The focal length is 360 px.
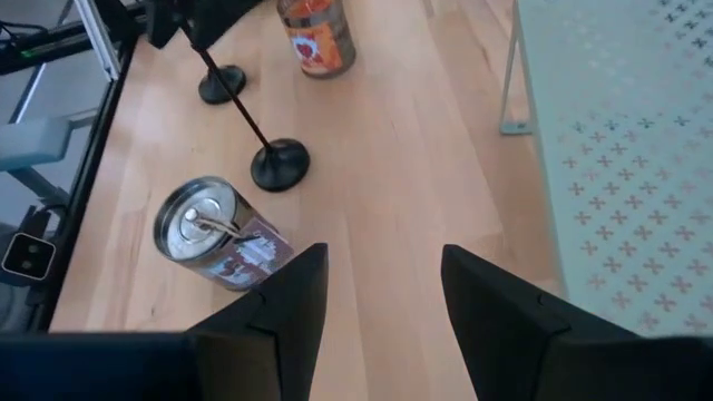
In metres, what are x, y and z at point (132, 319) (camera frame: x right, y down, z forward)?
(-0.221, 0.120, 0.358)

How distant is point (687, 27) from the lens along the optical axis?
0.21 metres

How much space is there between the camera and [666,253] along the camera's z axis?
0.520ft

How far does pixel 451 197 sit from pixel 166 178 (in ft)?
1.11

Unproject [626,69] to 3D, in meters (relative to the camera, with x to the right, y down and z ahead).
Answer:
(0.160, -0.076, 0.210)

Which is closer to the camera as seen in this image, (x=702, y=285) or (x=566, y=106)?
(x=702, y=285)

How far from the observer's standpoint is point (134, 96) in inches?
21.40

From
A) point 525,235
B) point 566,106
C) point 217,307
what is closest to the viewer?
point 566,106

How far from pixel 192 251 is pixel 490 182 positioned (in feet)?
0.88

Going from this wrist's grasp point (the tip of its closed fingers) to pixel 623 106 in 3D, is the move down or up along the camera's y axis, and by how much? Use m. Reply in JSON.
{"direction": "up", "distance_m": 0.070}

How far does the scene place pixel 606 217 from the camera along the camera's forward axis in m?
0.17

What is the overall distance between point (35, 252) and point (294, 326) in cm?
46.3

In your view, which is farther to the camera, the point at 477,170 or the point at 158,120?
the point at 158,120

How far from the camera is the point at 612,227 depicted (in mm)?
169

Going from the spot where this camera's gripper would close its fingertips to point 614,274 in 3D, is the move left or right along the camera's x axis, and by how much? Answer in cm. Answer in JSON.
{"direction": "right", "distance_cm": 10.5}

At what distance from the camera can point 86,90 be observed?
1.882 ft

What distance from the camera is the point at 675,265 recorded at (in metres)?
0.16

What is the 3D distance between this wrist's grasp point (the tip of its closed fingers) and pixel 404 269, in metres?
0.22

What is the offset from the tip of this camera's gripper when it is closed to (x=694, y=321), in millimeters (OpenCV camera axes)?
(126, 31, 35)

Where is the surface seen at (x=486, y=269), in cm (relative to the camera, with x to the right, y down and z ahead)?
(3.2, 1.7, 8.7)

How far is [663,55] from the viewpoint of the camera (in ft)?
0.69

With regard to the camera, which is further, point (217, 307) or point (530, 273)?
point (217, 307)

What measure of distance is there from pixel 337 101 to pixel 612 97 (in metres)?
0.30

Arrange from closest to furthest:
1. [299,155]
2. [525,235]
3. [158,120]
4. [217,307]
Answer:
[525,235]
[217,307]
[299,155]
[158,120]

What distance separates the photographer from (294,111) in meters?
0.45

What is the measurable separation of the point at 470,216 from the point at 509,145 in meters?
0.09

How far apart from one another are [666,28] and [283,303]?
0.28m
